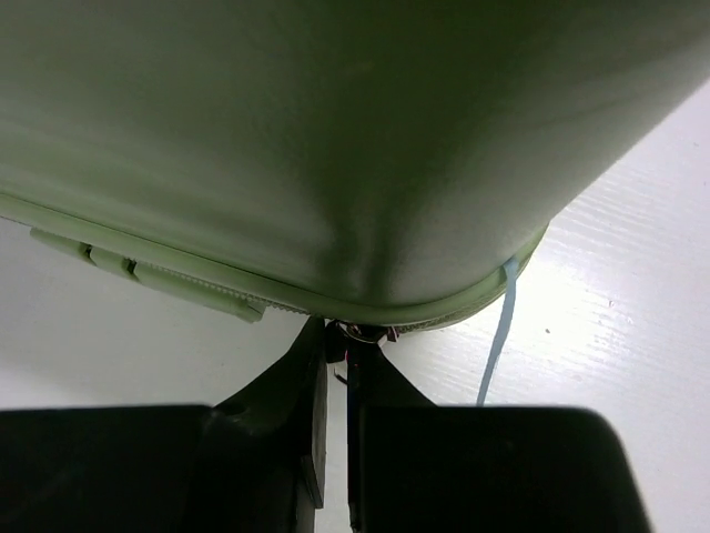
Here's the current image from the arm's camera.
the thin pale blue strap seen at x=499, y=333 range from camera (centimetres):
22.0
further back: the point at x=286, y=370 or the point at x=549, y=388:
point at x=549, y=388
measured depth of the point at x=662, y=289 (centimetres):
23.1
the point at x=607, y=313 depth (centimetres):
22.8
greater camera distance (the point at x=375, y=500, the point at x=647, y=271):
point at x=647, y=271
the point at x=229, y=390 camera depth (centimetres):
21.5
